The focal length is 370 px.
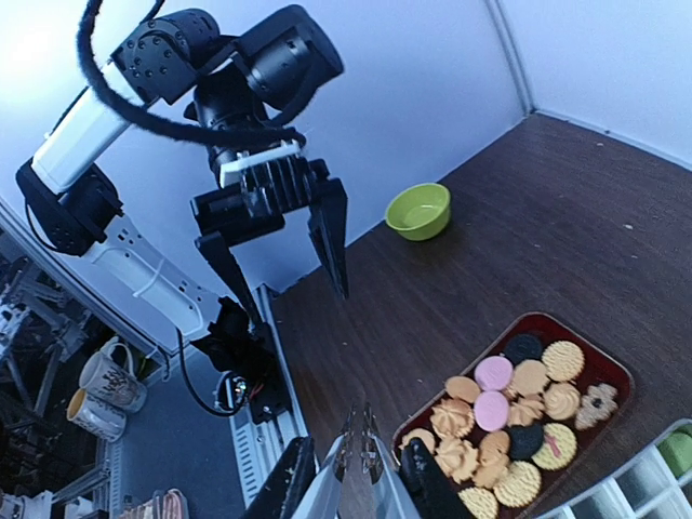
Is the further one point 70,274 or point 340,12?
point 70,274

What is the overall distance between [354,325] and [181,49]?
1.460 ft

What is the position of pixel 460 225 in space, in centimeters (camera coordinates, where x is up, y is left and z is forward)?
(5.1, -18.0, 58.9)

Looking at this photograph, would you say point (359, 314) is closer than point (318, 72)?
No

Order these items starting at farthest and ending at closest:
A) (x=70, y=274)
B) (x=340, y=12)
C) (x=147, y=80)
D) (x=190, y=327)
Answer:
(x=70, y=274)
(x=340, y=12)
(x=190, y=327)
(x=147, y=80)

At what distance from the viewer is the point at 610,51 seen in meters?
0.44

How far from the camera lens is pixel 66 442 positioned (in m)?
2.15

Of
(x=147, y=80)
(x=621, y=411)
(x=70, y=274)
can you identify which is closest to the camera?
(x=147, y=80)

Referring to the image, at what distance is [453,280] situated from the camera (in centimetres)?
51.9

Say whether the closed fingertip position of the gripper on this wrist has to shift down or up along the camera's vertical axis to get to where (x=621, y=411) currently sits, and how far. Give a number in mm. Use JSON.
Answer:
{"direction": "down", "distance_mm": 101}

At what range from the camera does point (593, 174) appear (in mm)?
504

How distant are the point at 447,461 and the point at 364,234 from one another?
460mm

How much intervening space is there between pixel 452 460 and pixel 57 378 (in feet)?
13.22

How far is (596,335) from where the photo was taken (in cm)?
35.0

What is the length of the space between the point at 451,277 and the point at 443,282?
1.4 cm

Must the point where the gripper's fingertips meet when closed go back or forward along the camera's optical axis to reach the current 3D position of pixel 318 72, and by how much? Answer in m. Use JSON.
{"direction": "forward", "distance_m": 0.145}

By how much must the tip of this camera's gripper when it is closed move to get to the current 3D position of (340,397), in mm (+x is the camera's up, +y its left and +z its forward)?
(-138, 17, 385)

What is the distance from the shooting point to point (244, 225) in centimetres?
27.6

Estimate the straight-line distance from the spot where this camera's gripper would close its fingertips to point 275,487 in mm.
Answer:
32

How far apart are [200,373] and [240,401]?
16.2 cm

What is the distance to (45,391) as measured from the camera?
254.7cm

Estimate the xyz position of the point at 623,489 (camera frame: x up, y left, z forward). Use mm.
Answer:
(-202, -237, 212)

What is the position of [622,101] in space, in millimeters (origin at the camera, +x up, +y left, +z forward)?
(274, -477, 484)

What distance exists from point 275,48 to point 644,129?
621mm

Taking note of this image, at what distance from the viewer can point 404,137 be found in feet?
2.29

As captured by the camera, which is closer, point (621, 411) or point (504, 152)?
point (621, 411)

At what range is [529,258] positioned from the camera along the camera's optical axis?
0.47 metres
